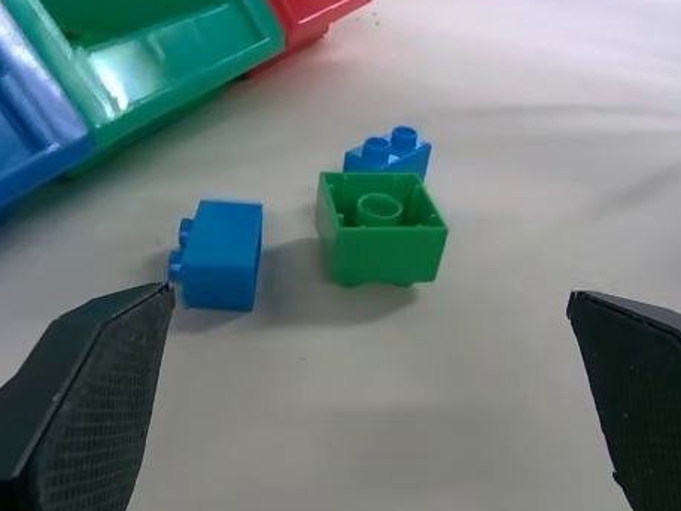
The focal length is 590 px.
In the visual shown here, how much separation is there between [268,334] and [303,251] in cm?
4.0

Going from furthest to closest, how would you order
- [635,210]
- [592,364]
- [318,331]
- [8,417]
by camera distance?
[635,210] > [318,331] > [592,364] > [8,417]

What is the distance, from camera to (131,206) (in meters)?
0.20

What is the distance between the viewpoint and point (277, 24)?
26.5 centimetres

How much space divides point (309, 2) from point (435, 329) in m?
0.20

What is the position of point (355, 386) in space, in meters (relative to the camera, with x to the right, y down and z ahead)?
(0.004, 0.033, 0.148)

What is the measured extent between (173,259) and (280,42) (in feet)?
0.48

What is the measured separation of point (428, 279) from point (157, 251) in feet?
0.28

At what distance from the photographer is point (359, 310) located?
17.1cm

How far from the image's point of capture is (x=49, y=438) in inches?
2.33

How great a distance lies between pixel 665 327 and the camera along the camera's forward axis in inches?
3.13

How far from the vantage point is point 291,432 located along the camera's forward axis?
5.26 inches

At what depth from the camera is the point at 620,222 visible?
0.745ft

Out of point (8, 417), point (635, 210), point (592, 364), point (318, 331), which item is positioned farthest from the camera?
point (635, 210)

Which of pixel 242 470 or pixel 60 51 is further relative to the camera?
pixel 60 51

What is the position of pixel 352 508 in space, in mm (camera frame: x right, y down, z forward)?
(2, 52, 119)

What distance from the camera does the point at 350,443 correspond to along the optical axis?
0.436 ft

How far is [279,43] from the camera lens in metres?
0.27

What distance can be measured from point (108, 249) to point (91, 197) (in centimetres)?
3.2

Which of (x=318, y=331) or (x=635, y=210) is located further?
(x=635, y=210)

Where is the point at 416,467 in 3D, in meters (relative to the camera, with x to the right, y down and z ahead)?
(0.017, 0.047, 0.129)

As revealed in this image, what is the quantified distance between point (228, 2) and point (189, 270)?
0.15 m

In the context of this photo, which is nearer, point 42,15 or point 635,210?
point 42,15
